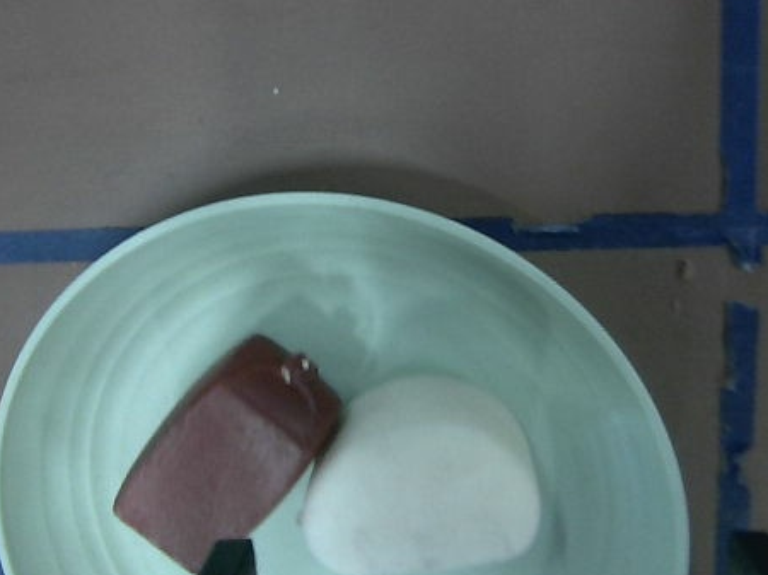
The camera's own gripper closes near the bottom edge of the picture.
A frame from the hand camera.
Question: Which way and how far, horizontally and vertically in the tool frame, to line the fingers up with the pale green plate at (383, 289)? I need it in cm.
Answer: 2.5 cm left / 4.6 cm up

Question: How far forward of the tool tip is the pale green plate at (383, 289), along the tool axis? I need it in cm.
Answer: 7.3 cm

